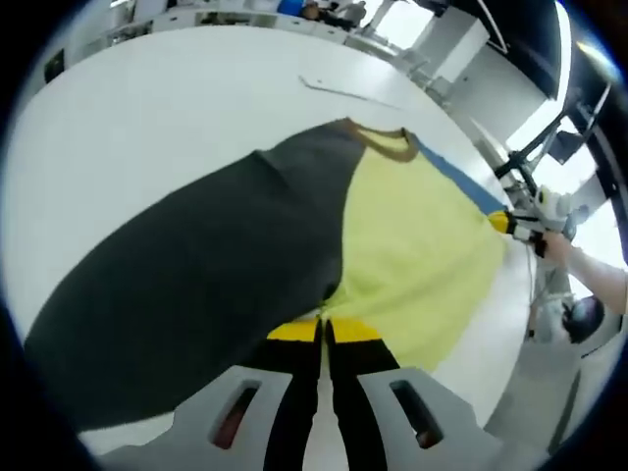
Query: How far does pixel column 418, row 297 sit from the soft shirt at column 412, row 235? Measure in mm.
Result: 62 millimetres.
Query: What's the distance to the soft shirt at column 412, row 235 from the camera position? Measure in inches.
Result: 7.3 inches.
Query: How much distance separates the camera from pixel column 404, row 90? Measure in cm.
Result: 54.7 centimetres.
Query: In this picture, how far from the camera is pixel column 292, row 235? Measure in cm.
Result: 13.8 centimetres.
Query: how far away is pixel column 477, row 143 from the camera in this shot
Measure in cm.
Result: 159.1 centimetres.
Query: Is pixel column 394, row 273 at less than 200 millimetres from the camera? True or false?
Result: True.
